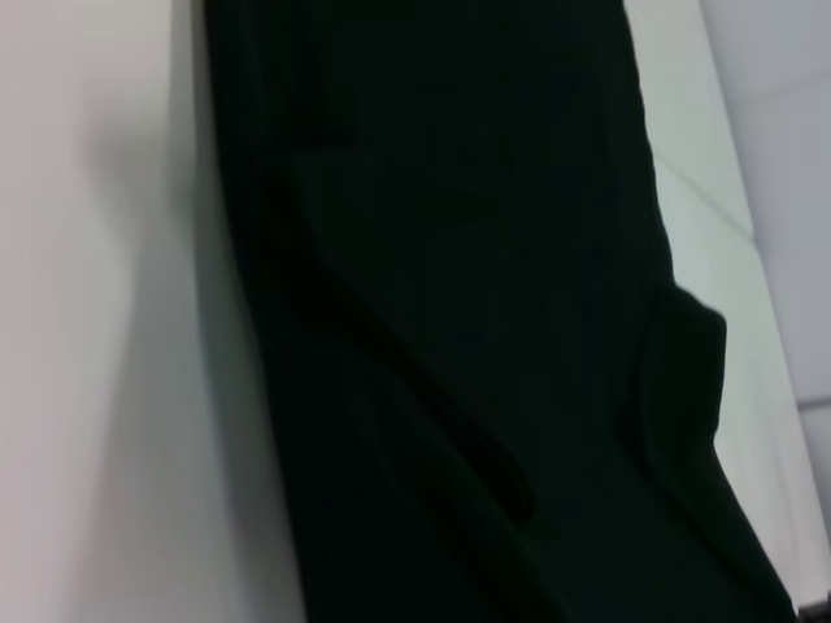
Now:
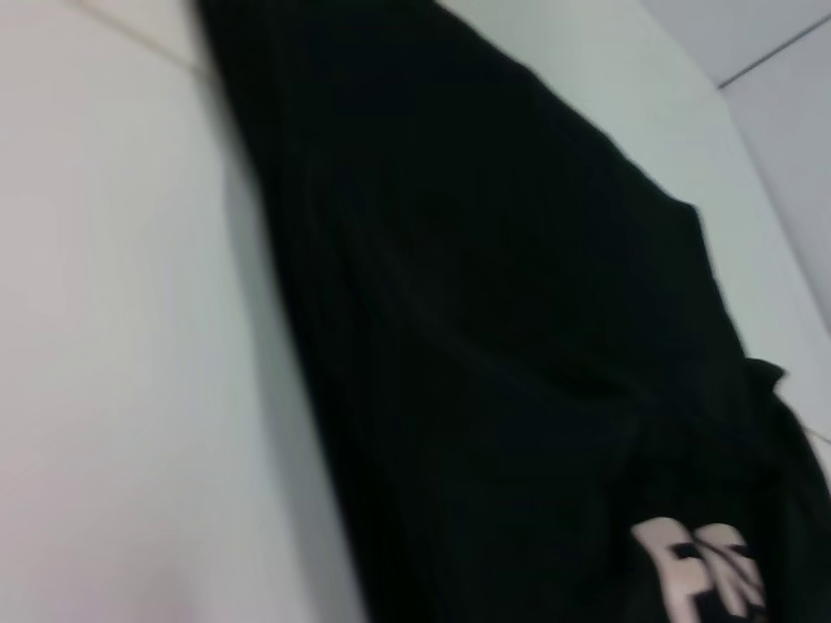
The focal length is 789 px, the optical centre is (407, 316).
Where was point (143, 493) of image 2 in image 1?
[132, 67]
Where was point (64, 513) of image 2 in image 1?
[68, 62]
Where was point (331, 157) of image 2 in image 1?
out of view
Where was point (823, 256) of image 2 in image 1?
[735, 35]
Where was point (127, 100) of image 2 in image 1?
out of view
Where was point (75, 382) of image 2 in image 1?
out of view
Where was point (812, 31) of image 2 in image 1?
out of view
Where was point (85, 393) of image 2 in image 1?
out of view
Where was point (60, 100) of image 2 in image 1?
out of view
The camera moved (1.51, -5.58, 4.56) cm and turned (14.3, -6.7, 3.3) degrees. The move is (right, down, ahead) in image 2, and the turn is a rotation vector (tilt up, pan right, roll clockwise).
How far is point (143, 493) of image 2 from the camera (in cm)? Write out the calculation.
In image 1: (132, 67)
Lens distortion: small
Corrected for the turn = (132, 67) rotated by (-14.3, 6.7, -3.3) degrees = (234, 289)
Parallax in y = 289 - 493 = -204 px
Pixels from centre = 289 - 316 = -27 px
Depth = (focal length * move down - pixels from centre * move ahead) / parallax = (789 * (-5.58) - (-27) * 4.56) / (-204) = (-4402.62 - (-123.12)) / (-204) = -4279.5 / (-204) = 21.0 cm
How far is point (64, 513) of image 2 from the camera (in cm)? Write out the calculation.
In image 1: (68, 62)
Lens distortion: small
Corrected for the turn = (68, 62) rotated by (-14.3, 6.7, -3.3) degrees = (177, 289)
Parallax in y = 289 - 513 = -224 px
Pixels from centre = 289 - 316 = -27 px
Depth = (focal length * move down - pixels from centre * move ahead) / parallax = (789 * (-5.58) - (-27) * 4.56) / (-224) = (-4402.62 - (-123.12)) / (-224) = -4279.5 / (-224) = 19.1 cm
